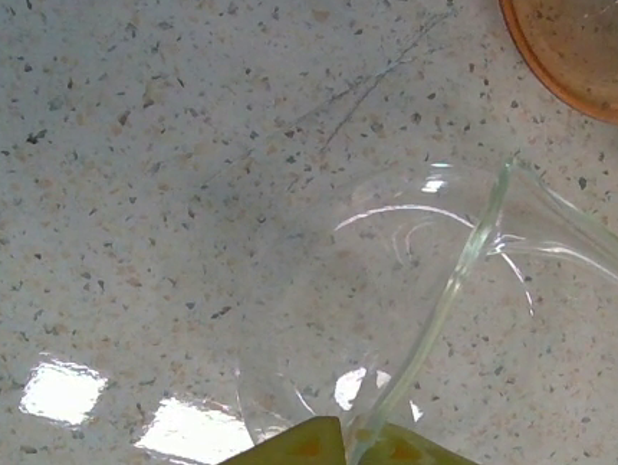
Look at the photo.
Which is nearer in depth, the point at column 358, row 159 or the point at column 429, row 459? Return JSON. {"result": "point at column 429, row 459"}
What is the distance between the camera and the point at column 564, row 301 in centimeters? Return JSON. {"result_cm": 20.0}
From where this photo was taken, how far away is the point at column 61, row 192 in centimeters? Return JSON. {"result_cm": 17.7}
